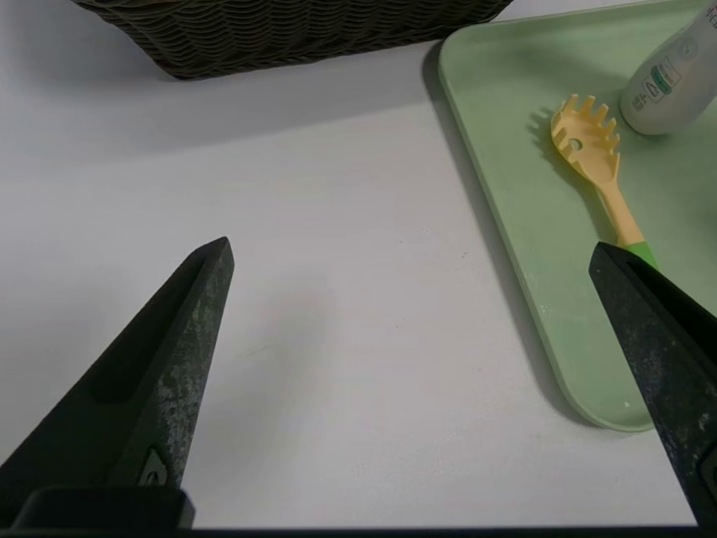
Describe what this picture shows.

A gripper's two dark jaws are open above a white surface, with a dark woven basket at the top and a green tray on the right holding a yellow pronged utensil and a white bottle.

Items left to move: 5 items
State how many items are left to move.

5 items

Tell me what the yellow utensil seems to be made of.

It seems to be made of plastic.

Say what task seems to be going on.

The gripper may be moving items between the tray and the basket, though it isn't holding anything yet.

How far does the bottle near (688, 68) sit from the spoon near (594, 164), in cm? Just the number.

6.8

